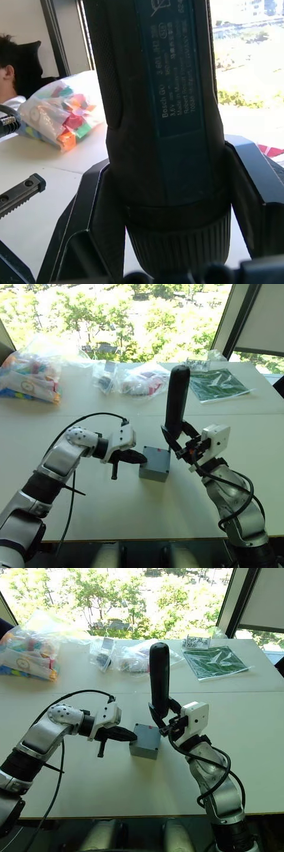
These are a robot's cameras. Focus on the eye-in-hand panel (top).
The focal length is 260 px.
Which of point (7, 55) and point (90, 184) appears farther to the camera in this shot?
point (7, 55)

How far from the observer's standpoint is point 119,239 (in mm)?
77

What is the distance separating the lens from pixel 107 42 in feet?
0.21

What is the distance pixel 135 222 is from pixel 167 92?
0.04 metres

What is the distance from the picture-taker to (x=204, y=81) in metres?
0.07

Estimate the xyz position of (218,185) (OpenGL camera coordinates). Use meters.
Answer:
(0.022, -0.013, -0.075)

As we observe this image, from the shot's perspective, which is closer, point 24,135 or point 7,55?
point 24,135

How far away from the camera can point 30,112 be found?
53.6 centimetres

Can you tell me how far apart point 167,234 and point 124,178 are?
0.071 ft

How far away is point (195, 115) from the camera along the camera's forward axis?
0.219ft

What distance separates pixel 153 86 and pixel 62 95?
53.7cm

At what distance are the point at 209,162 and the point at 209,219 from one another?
1.8 centimetres

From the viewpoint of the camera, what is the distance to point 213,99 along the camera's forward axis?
0.07 metres

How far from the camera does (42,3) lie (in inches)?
33.39

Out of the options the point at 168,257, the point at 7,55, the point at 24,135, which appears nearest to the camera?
the point at 168,257

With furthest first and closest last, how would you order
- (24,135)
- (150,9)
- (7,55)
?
(7,55), (24,135), (150,9)

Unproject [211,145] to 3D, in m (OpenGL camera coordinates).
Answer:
(0.019, -0.001, -0.071)

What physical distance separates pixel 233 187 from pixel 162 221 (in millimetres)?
23

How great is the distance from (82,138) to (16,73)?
0.55 m

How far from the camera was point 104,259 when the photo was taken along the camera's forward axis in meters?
0.06

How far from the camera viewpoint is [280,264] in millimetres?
48

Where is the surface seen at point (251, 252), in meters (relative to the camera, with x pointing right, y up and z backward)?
(0.030, -0.030, -0.069)

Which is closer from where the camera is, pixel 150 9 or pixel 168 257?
pixel 150 9
